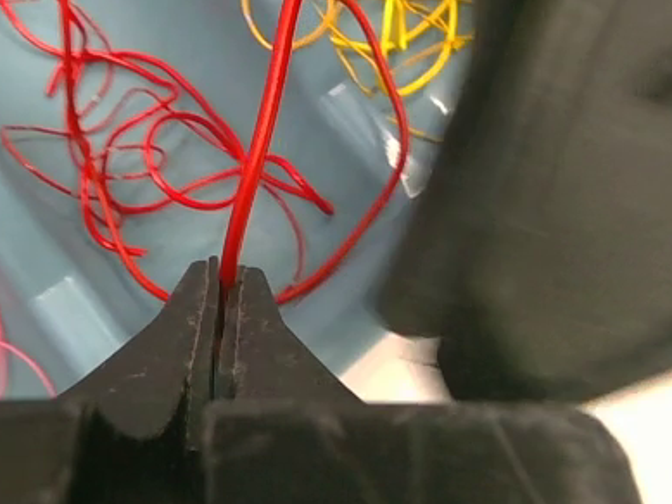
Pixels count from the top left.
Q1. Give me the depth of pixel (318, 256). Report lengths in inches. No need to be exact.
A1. Looking through the camera, pixel (318, 256) is about 10 in away.

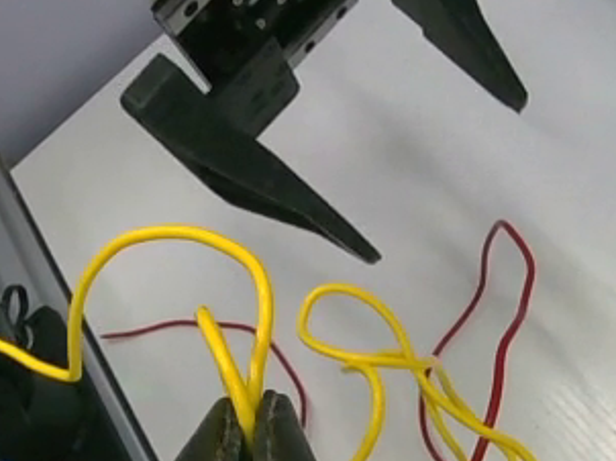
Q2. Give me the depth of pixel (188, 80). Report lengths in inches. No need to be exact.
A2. Looking through the camera, pixel (188, 80) is about 11 in away.

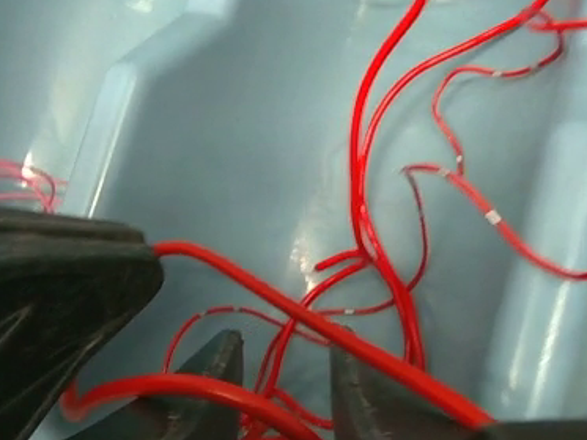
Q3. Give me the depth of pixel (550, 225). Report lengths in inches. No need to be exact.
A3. Looking through the camera, pixel (550, 225) is about 5 in away.

